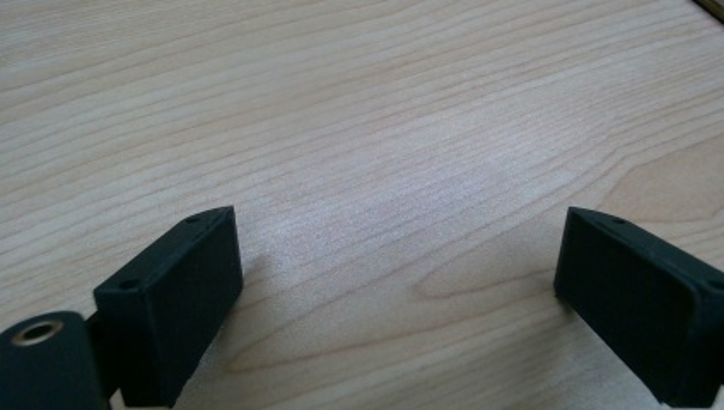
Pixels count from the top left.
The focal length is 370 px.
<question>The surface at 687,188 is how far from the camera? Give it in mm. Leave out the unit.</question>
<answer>117</answer>
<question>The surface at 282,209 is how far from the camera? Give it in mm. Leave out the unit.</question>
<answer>114</answer>
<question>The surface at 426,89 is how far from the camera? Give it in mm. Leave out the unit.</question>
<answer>135</answer>
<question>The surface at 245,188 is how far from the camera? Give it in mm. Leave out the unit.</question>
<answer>117</answer>
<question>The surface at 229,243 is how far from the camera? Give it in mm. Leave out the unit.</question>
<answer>85</answer>
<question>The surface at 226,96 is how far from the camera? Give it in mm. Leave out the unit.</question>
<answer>134</answer>
